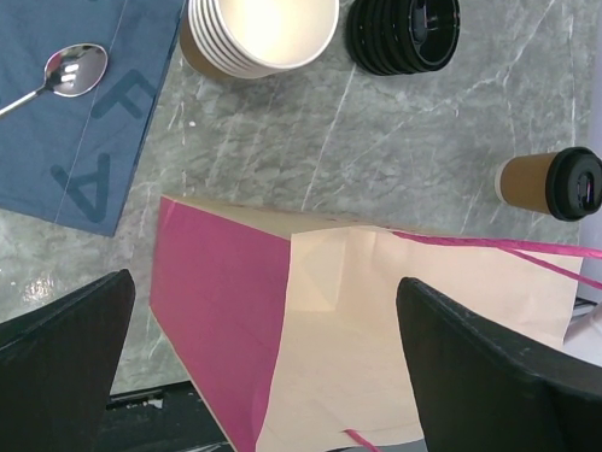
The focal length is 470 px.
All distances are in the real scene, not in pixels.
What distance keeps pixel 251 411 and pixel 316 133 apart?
34.3 centimetres

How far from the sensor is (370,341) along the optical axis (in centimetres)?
22.5

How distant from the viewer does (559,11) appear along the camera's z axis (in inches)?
25.42

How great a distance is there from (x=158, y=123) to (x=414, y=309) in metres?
0.355

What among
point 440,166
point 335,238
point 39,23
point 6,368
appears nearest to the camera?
point 6,368

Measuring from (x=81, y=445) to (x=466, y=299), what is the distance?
0.648 feet

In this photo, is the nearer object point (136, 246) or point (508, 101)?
point (136, 246)

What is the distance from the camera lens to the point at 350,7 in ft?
1.578

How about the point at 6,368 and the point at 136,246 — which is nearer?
the point at 6,368

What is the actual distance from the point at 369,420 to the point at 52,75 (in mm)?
352

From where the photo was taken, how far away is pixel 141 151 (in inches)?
16.57

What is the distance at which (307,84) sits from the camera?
0.489 meters

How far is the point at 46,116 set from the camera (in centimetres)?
38.1

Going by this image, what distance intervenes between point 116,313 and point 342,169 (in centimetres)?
41.0

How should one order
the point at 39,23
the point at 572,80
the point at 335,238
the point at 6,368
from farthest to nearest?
1. the point at 572,80
2. the point at 39,23
3. the point at 335,238
4. the point at 6,368

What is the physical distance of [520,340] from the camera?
0.095 metres

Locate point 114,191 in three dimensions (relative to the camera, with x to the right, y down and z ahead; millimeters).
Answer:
(-166, -31, 414)

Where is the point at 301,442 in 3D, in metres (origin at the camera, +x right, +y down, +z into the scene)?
(0.000, 0.099, 0.215)

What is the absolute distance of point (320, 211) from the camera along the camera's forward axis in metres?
0.515

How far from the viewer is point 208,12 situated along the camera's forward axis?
0.305 meters

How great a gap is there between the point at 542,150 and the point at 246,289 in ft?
1.906

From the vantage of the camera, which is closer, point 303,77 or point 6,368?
point 6,368

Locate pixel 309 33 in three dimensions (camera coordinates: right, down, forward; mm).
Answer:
(6, -137, 335)
